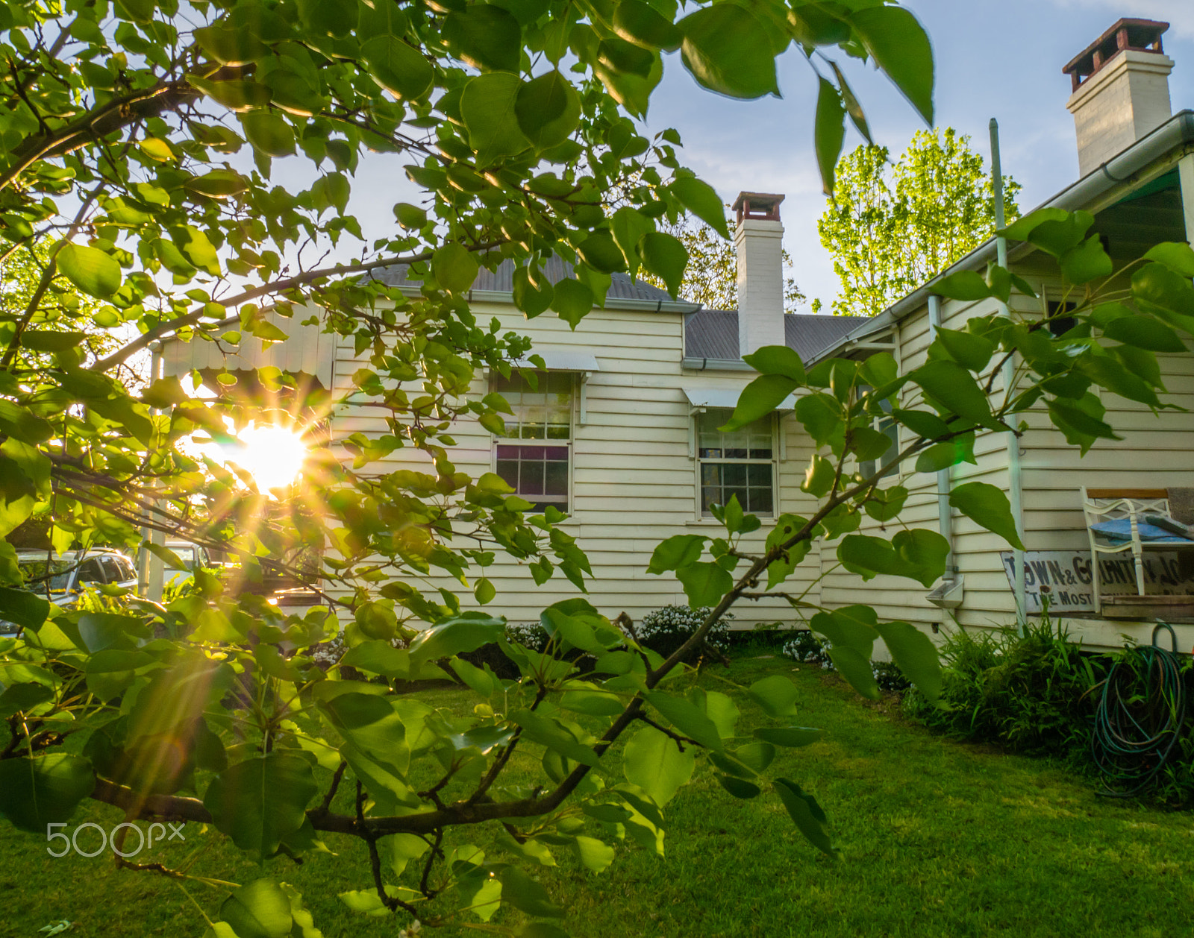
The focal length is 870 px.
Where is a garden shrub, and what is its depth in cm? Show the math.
Location: (1018, 689)
Edge pixels: (913, 691), (1094, 691)
Apparent size = 1094 - 913 = 181 px
Real size ≈ 94.0 cm
Depth = focal length * real size / apparent size = 870 * 94.0 / 181 = 451.8 cm
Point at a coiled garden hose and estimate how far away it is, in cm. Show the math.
Location: (1138, 717)
Edge pixels: (1116, 797), (1166, 623)
Apparent size = sqrt((1166 - 1116)^2 + (797 - 623)^2) = 181 px
Real size ≈ 82.8 cm
Depth = focal length * real size / apparent size = 870 * 82.8 / 181 = 398.0 cm
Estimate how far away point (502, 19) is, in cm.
135.9
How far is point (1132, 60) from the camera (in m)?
5.322
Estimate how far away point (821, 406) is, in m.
1.499
